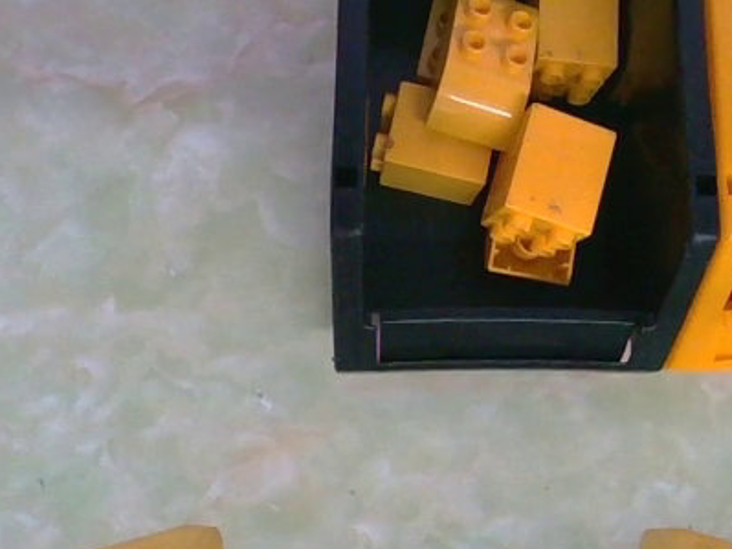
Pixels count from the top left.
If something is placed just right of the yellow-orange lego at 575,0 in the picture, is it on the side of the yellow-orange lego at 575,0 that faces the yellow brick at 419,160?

No

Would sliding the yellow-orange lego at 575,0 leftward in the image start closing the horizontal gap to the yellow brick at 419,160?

Yes

